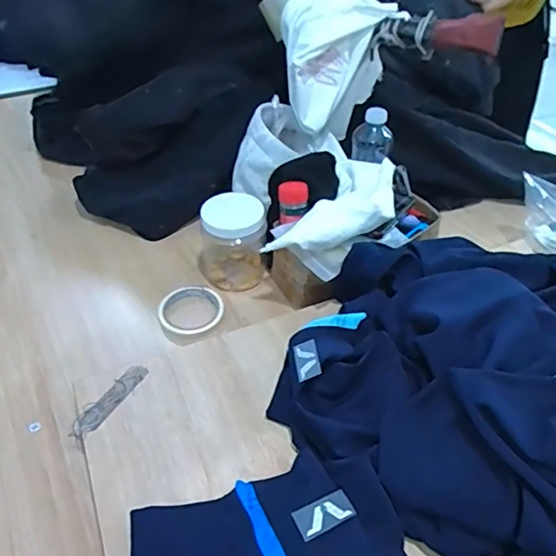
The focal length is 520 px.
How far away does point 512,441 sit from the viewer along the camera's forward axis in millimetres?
460

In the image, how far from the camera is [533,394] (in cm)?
48.7

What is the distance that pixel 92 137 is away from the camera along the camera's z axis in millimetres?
951

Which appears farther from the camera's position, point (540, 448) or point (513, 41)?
point (513, 41)

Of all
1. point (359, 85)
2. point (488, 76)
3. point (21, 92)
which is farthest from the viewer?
point (21, 92)

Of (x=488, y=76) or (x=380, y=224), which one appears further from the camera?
(x=488, y=76)

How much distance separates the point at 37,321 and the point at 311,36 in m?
0.570

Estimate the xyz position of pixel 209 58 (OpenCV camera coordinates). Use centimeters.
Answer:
(-12.7, -40.5, 95.9)

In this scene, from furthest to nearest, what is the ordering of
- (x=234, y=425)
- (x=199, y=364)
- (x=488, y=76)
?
1. (x=488, y=76)
2. (x=199, y=364)
3. (x=234, y=425)

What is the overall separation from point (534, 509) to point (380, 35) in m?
0.643

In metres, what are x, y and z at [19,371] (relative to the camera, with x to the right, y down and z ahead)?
(-0.337, 0.122, 0.678)

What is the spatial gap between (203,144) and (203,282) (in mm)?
270

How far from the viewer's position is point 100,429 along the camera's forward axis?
1.888ft

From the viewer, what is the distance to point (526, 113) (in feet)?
4.764

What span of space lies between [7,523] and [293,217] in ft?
1.647

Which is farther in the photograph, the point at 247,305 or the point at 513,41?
the point at 513,41

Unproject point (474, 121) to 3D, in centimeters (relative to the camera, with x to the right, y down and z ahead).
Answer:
(41.8, -33.4, 110.9)

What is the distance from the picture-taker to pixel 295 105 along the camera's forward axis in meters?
0.810

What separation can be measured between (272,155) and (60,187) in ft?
1.380

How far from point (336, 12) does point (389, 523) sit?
659 mm

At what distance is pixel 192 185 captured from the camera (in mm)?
907

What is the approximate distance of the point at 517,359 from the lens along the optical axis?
52.9 centimetres

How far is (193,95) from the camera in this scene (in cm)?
90.8
